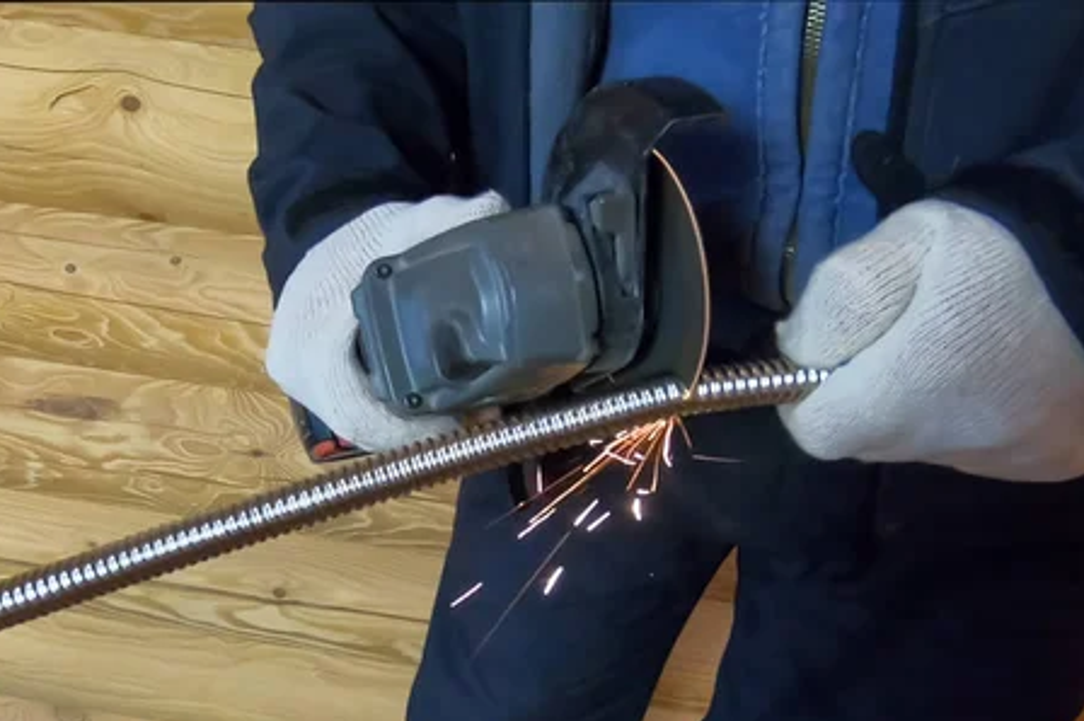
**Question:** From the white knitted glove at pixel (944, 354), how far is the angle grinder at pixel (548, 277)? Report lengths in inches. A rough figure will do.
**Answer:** Roughly 6 inches.

